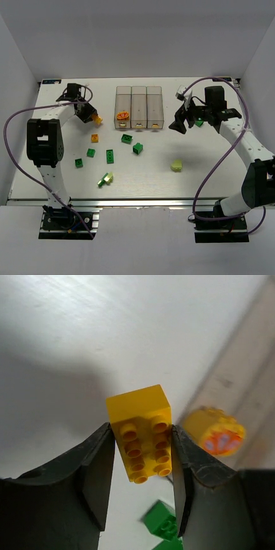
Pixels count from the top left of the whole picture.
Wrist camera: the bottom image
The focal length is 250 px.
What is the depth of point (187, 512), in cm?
7.6
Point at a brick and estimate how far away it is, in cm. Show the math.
Position in the image: (139, 431)
Edges: (117, 442), (170, 428)
Apparent size = √((170 − 117)² + (442 − 428)²) = 55 px
Physical size ≈ 3.0 cm
Depth = focal length × physical size ÷ apparent size = 250 × 3.0 ÷ 55 = 13.6 cm
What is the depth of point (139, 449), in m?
0.136
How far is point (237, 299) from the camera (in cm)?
23.2
